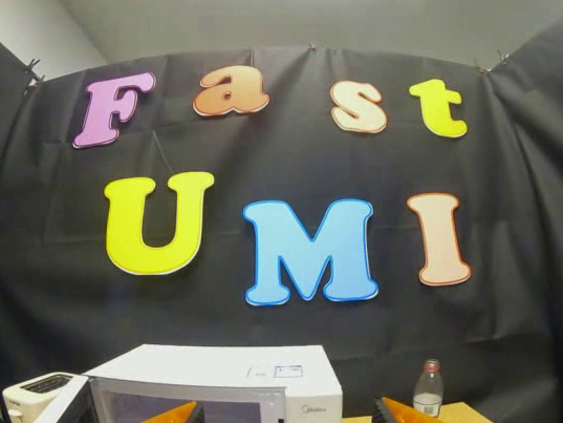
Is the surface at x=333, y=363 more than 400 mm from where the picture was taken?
yes
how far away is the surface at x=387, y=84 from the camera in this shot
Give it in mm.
~1077 mm
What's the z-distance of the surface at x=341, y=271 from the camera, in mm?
~846 mm
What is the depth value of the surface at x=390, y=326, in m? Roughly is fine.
~0.80 m
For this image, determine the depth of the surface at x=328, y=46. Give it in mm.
~1179 mm
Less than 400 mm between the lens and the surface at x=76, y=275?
no
